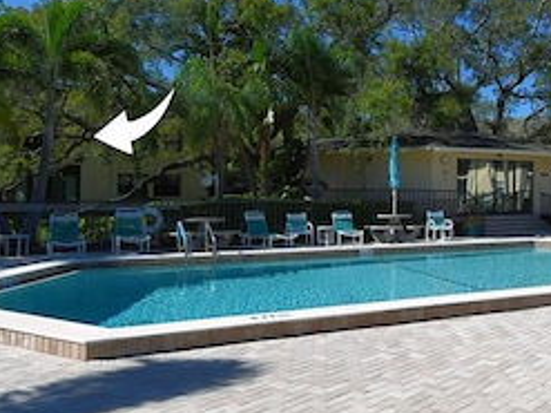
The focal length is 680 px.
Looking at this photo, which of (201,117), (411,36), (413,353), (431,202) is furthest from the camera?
(411,36)

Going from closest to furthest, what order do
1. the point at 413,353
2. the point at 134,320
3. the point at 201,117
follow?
1. the point at 413,353
2. the point at 134,320
3. the point at 201,117

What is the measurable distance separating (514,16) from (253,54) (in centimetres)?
1546

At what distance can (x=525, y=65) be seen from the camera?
32.8 metres

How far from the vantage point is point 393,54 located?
2890 centimetres

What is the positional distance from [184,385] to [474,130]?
30.1 m

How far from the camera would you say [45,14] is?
1889 cm

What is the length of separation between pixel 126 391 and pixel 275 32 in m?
19.6

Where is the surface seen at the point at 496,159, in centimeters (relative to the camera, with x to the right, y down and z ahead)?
(931, -198, 2721)

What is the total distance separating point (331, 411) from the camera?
524 cm

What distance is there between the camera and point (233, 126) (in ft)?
71.8

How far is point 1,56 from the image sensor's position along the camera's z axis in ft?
60.4

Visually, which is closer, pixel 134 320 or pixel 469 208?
pixel 134 320

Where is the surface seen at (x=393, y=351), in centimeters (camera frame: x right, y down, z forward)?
(126, 151, 704)

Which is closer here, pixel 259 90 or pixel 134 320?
pixel 134 320

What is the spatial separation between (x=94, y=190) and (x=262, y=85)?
13276 millimetres

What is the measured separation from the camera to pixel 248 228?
19.7 metres

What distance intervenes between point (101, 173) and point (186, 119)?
469 inches

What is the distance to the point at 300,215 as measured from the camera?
806 inches

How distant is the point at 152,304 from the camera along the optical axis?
12230 mm

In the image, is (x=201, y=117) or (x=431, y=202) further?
(x=431, y=202)

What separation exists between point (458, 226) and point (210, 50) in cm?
1072

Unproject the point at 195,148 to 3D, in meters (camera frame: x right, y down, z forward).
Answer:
(-2.28, -1.83, 21.78)
